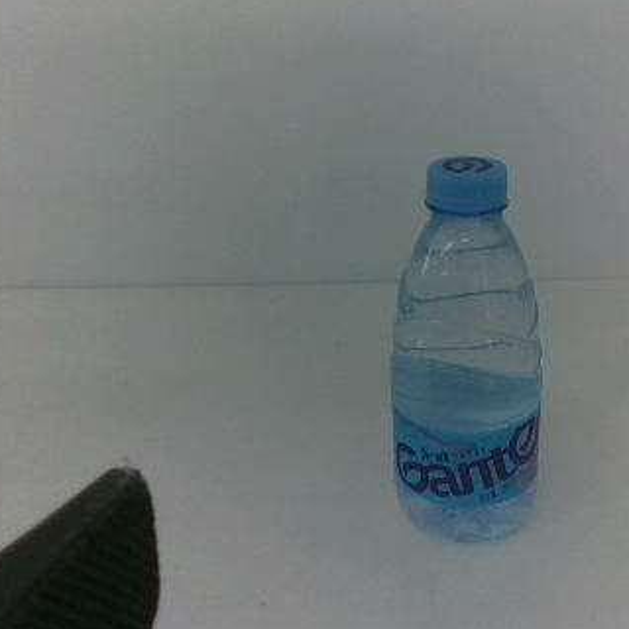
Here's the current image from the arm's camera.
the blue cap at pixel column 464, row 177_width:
3.0 centimetres
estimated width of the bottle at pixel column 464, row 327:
6.1 centimetres
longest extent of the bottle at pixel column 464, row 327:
16.3 centimetres
